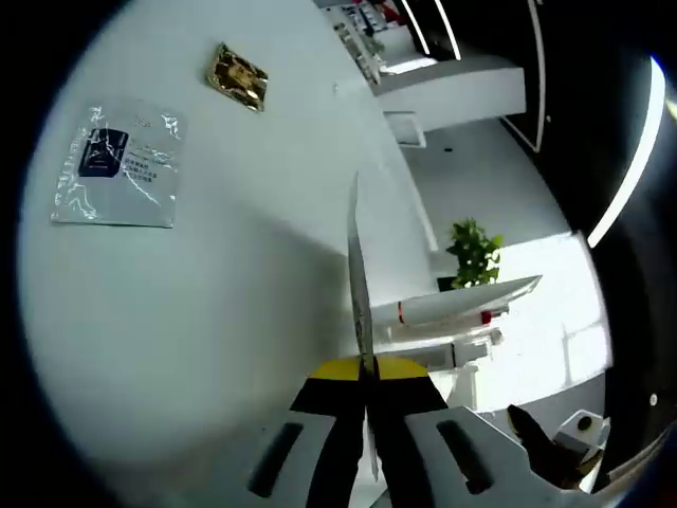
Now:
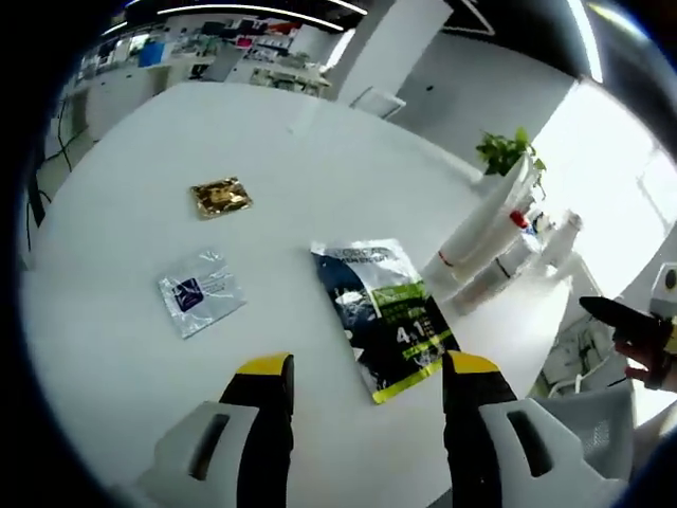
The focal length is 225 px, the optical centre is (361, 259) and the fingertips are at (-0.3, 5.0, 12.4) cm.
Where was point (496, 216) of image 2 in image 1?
[474, 308]
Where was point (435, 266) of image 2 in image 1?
[383, 313]
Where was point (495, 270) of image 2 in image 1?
[446, 354]
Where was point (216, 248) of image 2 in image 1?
[186, 122]
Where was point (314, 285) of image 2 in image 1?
[258, 260]
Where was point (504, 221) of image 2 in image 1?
[474, 315]
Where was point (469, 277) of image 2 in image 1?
[404, 342]
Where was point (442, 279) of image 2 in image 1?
[380, 329]
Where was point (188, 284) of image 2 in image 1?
[114, 138]
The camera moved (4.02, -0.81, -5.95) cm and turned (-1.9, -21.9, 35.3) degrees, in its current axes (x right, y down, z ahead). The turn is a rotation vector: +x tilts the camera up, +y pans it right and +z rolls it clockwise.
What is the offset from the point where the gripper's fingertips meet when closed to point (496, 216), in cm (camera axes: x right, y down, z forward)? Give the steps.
In image 1: (474, 308)
Lens distortion: large, but it mostly cancels out here
Corrected for the turn = (474, 308) rotated by (1.9, 21.9, -35.3) degrees = (619, 184)
Parallax in x = 619 - 496 = 123 px
Pixels from centre = 619 - 361 = 258 px
Depth = (focal length * move right - pixels from centre * move ahead) / parallax = (225 * 4.02 - 258 * (-5.95)) / 123 = (904.5 - (-1535.1)) / 123 = 2439.6 / 123 = 19.8 cm
Right of the camera: about 13.9 cm
Down from the camera: about -4.5 cm
Offset = (right, down, depth) - fingertips = (13.9, -4.5, 19.8) - (-0.3, 5.0, 12.4) = (14.2, -9.5, 7.4) cm
Between the fingers? no
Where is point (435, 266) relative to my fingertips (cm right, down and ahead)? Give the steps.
In image 1: (383, 313)
Lens distortion: small
Corrected for the turn = (383, 313) rotated by (1.9, 21.9, -35.3) degrees = (502, 259)
Parallax in x = 502 - 435 = 67 px
Pixels from centre = 502 - 361 = 141 px
Depth = (focal length * move right - pixels from centre * move ahead) / parallax = (225 * 4.02 - 141 * (-5.95)) / 67 = (904.5 - (-838.95)) / 67 = 1743.45 / 67 = 26.0 cm
Right of the camera: about 8.9 cm
Down from the camera: about 0.7 cm
Offset = (right, down, depth) - fingertips = (8.9, 0.7, 26.0) - (-0.3, 5.0, 12.4) = (9.2, -4.3, 13.6) cm
Between the fingers? no
